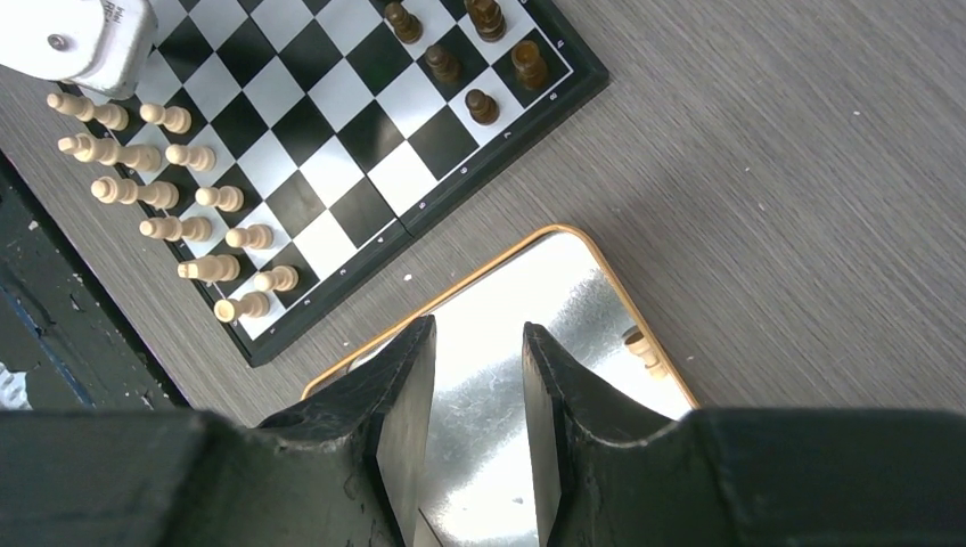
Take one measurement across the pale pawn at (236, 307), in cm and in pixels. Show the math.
Actual size: about 3.3 cm
Opposite edges: (214, 311), (269, 302)
Size in the image = sqrt((269 - 214)^2 + (311 - 302)^2) = 56 px
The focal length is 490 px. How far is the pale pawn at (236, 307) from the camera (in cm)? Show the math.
Distance = focal length * actual size / size in the image = 490 * 3.3 / 56 = 28.9 cm
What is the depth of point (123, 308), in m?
0.36
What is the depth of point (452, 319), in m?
0.30
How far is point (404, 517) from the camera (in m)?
0.10
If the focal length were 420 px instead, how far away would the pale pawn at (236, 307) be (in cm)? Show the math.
Distance = focal length * actual size / size in the image = 420 * 3.3 / 56 = 24.8 cm
